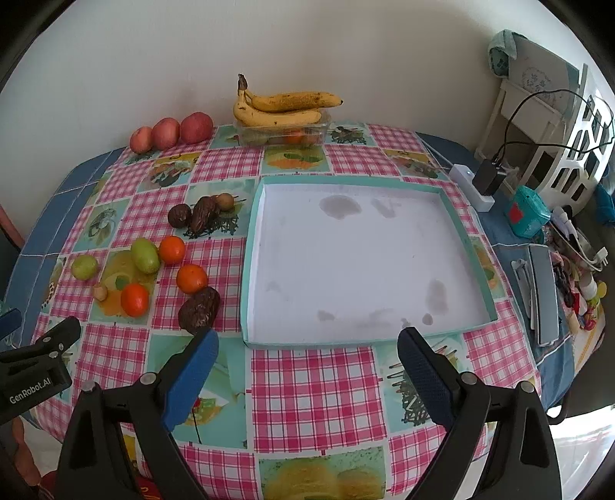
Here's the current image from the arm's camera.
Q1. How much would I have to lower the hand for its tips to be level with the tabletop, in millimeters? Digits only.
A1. 107

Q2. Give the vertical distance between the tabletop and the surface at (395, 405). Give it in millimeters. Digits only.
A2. 0

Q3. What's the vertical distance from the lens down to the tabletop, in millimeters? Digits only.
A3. 236

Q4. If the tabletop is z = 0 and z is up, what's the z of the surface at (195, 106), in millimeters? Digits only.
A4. 59

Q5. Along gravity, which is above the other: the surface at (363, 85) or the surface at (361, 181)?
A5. surface at (363, 85)

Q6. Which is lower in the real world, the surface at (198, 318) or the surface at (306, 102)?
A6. surface at (198, 318)

